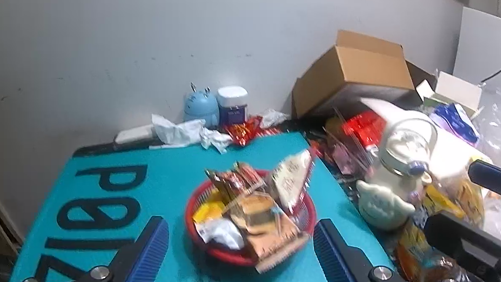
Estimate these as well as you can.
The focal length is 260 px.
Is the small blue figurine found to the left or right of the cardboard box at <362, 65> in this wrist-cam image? Left.
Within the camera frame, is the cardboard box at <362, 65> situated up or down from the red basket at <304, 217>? Up.
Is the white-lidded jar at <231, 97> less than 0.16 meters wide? Yes.
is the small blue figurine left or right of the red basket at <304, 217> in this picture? Left.
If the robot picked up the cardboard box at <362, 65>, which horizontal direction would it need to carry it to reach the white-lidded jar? Left.
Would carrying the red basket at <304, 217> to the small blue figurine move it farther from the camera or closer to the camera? Farther.
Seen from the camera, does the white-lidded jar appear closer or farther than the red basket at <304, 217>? Farther.
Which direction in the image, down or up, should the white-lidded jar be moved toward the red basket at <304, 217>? Down.
